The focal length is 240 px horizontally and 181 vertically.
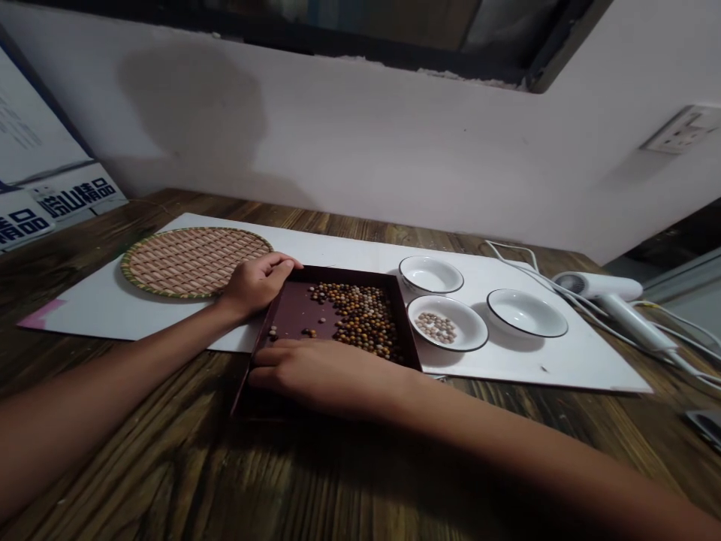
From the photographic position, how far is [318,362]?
18.9cm

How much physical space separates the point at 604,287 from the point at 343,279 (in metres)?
0.505

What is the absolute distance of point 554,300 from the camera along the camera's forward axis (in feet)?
1.544

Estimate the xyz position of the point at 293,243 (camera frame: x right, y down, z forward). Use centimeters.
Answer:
(-14.2, -7.6, 49.0)

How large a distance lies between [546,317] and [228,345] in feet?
1.528

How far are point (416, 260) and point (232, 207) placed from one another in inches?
18.87

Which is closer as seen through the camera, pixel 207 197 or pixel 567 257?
pixel 207 197

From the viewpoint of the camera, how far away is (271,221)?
0.553m

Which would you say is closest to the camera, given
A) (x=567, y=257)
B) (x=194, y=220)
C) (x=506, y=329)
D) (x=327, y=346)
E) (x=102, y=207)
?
(x=327, y=346)

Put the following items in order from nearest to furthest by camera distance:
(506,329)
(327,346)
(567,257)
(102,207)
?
1. (327,346)
2. (506,329)
3. (102,207)
4. (567,257)

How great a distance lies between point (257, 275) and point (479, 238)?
2.023 ft

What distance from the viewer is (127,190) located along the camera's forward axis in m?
0.590

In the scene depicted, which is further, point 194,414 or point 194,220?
point 194,220

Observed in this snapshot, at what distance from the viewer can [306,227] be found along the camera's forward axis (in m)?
0.561

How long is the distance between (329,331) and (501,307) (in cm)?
28.3

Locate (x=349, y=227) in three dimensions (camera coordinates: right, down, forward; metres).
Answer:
(-0.029, -0.146, 0.600)

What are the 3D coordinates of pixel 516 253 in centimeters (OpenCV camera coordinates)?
(42.0, -5.9, 66.7)

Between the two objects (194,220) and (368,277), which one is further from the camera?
(194,220)

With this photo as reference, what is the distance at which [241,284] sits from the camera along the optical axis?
0.277 metres

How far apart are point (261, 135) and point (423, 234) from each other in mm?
485

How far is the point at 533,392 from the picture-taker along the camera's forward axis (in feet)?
1.055

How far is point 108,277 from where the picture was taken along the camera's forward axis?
318mm

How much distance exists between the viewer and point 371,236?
58.3cm
